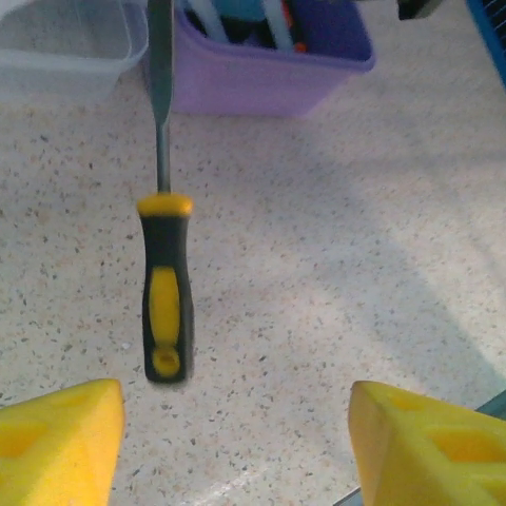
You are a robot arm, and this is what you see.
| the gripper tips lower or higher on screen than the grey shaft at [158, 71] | lower |
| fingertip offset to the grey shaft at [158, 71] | 0.021 meters to the left, 0.066 meters up and 0.052 meters forward |
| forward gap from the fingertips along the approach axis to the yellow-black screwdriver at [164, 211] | 0.042 meters |
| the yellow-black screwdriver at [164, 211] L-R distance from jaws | 0.021 meters to the left |
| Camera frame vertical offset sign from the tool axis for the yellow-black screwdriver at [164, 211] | up |
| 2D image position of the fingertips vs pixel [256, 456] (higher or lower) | higher |
